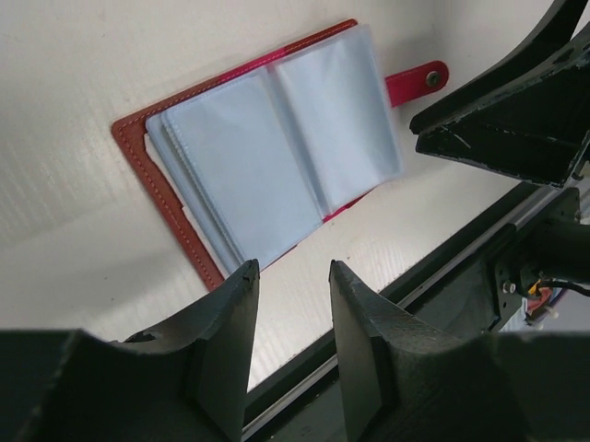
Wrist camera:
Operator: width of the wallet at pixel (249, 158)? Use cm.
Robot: approx. 10 centimetres
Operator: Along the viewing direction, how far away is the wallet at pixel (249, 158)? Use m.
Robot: approx. 0.19 metres
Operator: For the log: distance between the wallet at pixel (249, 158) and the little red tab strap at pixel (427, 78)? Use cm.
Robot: approx. 14 centimetres
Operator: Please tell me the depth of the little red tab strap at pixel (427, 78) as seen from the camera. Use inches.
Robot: approx. 10 inches
